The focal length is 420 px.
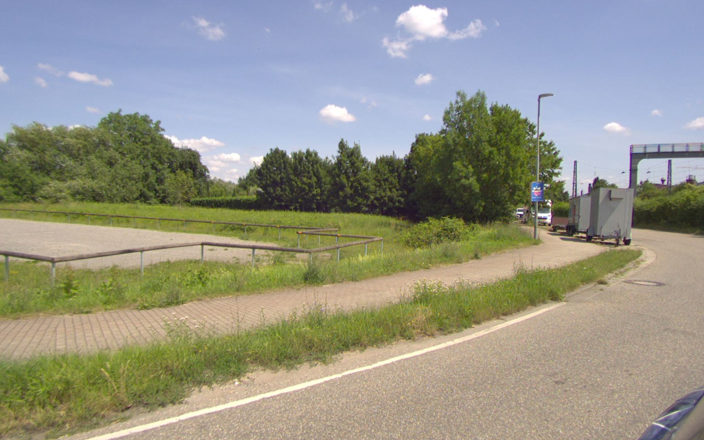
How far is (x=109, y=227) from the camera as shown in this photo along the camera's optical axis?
32.7 m

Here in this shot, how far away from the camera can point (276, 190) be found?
67.9 meters

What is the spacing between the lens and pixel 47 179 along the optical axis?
60235 millimetres

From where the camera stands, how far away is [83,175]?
6457 centimetres

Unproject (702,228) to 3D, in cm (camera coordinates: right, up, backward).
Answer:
(2513, -57, -3215)

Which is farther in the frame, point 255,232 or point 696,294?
point 255,232

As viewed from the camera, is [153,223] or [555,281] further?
[153,223]

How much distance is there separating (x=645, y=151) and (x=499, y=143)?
34.8m

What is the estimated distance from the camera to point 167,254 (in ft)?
61.9

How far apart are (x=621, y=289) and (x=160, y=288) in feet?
30.2

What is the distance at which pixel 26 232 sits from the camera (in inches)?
1042

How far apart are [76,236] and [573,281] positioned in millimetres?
27207

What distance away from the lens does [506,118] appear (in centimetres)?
3024

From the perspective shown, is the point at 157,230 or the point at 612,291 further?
the point at 157,230

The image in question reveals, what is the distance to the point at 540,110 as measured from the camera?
64.7ft

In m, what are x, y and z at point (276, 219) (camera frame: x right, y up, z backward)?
(-6.32, 0.02, -35.10)

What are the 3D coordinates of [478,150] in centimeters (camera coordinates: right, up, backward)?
(960, 516, -3297)

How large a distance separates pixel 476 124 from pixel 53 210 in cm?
4481

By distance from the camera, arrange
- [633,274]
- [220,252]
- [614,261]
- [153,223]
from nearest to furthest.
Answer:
[633,274], [614,261], [220,252], [153,223]

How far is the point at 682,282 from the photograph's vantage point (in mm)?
9865

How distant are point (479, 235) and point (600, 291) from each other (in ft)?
39.5

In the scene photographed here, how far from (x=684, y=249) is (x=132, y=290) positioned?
67.4 ft

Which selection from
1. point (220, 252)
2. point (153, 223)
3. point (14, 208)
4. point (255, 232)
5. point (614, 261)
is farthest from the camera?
point (14, 208)
